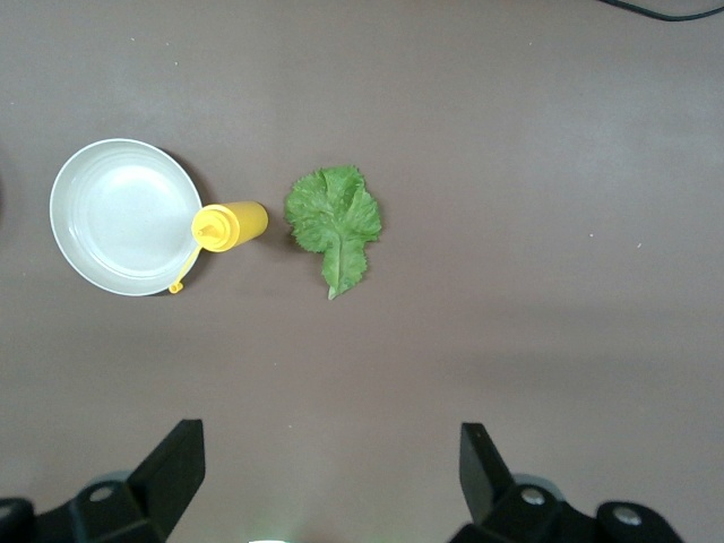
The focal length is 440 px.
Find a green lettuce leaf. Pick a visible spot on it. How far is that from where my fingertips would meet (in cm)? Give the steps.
Where the fingertips would meet: pixel (336, 432), depth ≈ 16.4 cm
Green lettuce leaf: pixel (330, 209), depth ≈ 55.1 cm
Ahead = object depth - fingertip depth = 55.1 - 16.4 = 38.7 cm
Right of the fingertips ≈ -3.2 cm
Down from the fingertips ≈ -13.9 cm
Straight-line distance = √(ahead² + right² + down²) = √(38.7² + (-3.2)² + (-13.9)²) = 41.2 cm
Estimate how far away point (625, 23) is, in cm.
51.6
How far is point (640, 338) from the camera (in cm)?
58.9
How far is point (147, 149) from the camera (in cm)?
54.0
